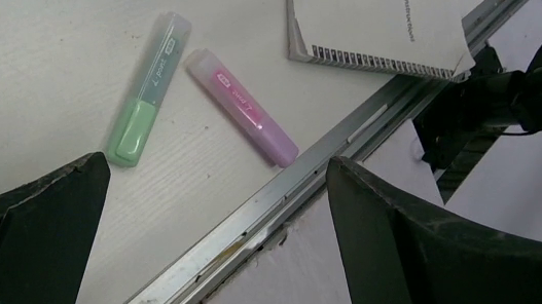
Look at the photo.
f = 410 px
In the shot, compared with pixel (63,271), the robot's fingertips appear higher.
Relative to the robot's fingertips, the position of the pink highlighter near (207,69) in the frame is higher.
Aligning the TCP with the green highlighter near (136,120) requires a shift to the left.
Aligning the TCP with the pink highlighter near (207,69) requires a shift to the left.
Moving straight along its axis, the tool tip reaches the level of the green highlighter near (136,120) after 0.090 meters.
